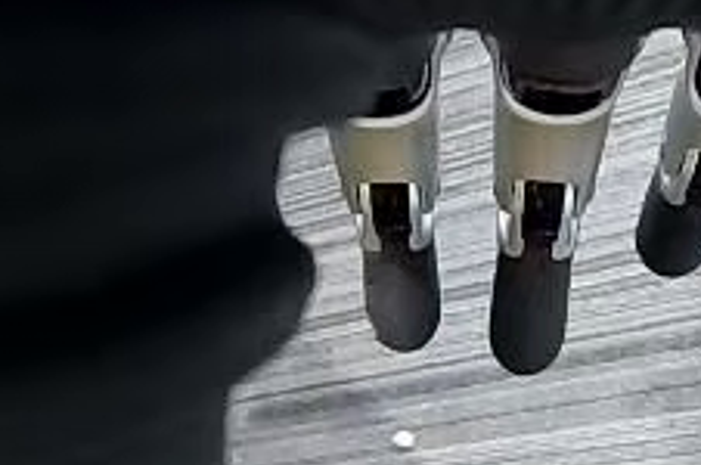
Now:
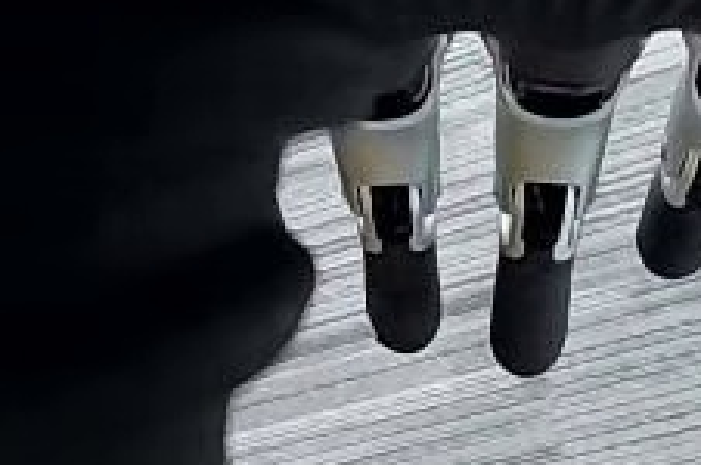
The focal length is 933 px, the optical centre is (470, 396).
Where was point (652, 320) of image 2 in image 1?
out of view
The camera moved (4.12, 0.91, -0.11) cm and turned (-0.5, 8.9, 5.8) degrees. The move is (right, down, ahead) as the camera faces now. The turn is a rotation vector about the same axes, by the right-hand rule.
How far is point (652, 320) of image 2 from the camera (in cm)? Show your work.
Same point in image 1: out of view, so can't triangulate
Depth by eye ≈ 56.2 cm
